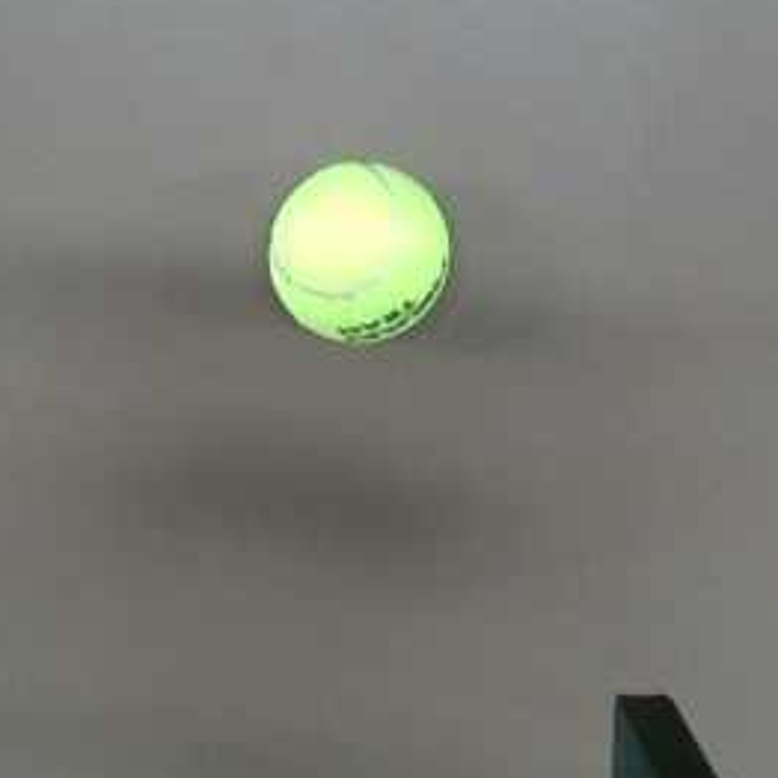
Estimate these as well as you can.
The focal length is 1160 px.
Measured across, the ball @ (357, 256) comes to 6.6 cm.
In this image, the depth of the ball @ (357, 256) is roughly 40.2 cm.
